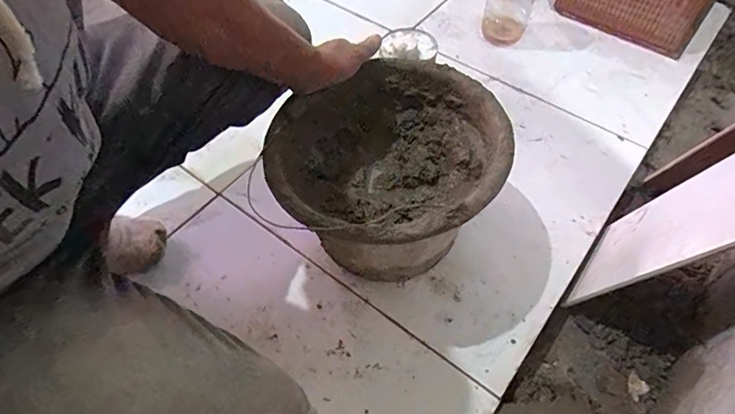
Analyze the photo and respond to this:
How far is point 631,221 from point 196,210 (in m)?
0.64

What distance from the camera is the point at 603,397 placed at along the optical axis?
614 millimetres

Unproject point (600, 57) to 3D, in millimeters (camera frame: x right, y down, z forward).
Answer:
(477, -307, 965)

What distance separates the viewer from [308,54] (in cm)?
56.0

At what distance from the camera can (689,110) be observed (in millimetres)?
913

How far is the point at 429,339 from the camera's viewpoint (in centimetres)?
61.3

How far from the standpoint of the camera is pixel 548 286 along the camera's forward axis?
0.65 meters

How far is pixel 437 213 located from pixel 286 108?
0.25 m

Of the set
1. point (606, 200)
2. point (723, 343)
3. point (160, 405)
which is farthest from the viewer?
point (606, 200)

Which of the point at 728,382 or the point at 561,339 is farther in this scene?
the point at 561,339

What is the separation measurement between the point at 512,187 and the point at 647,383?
0.32 meters

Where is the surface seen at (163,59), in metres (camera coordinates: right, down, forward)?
(-0.199, -0.144, 0.460)

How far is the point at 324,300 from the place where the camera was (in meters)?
0.64

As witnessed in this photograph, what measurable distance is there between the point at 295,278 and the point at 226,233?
0.14m

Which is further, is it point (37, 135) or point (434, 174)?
point (434, 174)

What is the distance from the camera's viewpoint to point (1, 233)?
283 mm

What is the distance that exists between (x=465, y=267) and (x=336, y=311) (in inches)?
7.65

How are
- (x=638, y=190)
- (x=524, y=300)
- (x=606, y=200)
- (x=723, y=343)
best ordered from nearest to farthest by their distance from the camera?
1. (x=723, y=343)
2. (x=524, y=300)
3. (x=606, y=200)
4. (x=638, y=190)

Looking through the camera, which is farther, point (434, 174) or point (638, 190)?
point (638, 190)

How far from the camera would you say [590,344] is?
652mm

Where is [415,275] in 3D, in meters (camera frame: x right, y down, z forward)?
(0.067, 0.095, 0.658)

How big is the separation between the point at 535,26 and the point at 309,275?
752 millimetres

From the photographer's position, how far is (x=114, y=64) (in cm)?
43.3
